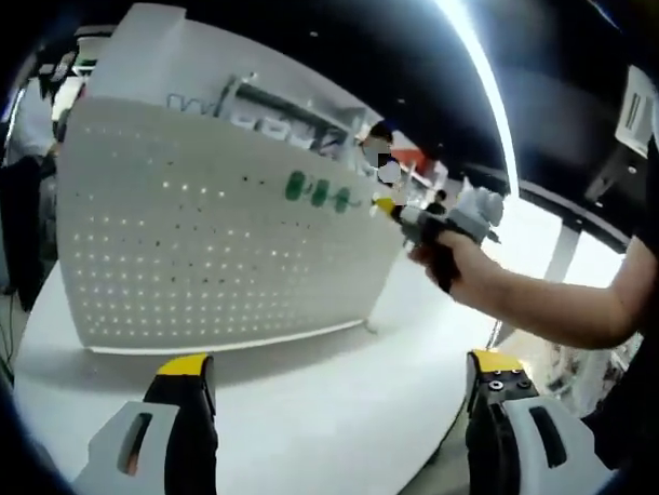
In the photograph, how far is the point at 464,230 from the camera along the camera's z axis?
26.6 centimetres

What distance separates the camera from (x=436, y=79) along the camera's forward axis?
205.2cm

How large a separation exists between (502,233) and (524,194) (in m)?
1.12

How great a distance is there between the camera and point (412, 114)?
122.79 inches

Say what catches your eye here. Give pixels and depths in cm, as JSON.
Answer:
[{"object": "white table", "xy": [313, 412], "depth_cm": 30.8}, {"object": "white pegboard mounting plate", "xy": [205, 255], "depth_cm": 28.8}]

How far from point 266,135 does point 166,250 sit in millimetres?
200

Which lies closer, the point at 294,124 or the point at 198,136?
the point at 198,136

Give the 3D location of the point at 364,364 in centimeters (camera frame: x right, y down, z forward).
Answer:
(7.7, 26.4, 46.6)

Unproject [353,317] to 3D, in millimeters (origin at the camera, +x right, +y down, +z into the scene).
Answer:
(65, 189, 602)

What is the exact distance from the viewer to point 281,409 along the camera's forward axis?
29.6cm

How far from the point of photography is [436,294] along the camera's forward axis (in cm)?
113.4

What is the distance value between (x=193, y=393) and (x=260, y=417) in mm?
290

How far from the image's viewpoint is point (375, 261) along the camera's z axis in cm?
54.8

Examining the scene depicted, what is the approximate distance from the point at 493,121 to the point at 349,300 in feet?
11.66

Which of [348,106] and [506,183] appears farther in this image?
[506,183]

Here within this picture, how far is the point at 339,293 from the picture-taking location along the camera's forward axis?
513 mm

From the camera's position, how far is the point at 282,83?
2.29 meters

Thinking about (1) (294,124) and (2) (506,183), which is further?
(2) (506,183)
